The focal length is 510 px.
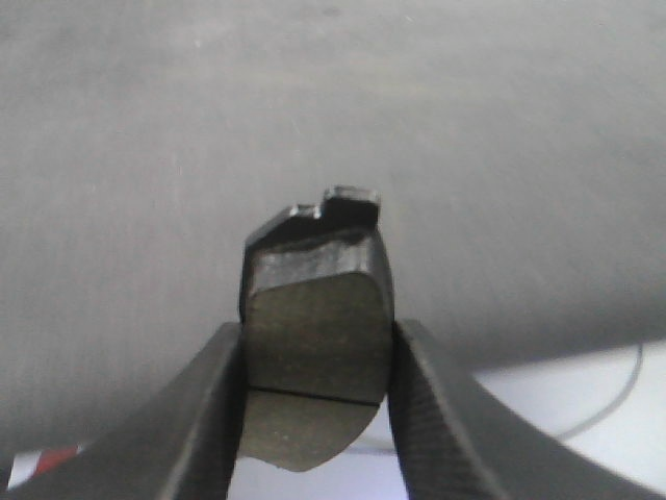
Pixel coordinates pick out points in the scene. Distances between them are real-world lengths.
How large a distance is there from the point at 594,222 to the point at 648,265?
0.169ft

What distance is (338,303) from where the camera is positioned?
10.7 cm

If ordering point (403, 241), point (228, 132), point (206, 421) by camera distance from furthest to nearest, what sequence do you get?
1. point (228, 132)
2. point (403, 241)
3. point (206, 421)

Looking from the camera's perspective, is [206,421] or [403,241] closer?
[206,421]

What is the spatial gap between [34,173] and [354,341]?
453mm

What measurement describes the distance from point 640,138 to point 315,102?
1.058ft

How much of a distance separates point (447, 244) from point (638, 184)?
0.190 metres

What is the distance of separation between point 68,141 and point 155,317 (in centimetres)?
25.2

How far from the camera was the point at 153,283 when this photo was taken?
37.6 centimetres

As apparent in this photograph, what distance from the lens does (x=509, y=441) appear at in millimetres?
72

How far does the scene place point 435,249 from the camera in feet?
1.330

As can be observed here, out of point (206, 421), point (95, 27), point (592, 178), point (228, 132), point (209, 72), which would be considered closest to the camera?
point (206, 421)

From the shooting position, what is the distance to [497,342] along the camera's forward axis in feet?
1.133

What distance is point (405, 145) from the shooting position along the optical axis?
0.506 metres

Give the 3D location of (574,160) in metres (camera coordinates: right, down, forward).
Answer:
(0.235, -0.062, 0.479)

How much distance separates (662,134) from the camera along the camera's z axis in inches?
19.77

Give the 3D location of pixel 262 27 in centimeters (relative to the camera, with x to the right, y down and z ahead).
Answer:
(-7.6, -26.2, 67.6)

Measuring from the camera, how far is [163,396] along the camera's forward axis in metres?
0.086

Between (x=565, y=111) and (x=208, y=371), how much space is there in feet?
1.749

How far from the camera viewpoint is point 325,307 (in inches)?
4.22

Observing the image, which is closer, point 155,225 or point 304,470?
point 304,470

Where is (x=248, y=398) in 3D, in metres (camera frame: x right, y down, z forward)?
(-0.017, 0.040, 0.119)

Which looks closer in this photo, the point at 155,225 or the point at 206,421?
the point at 206,421
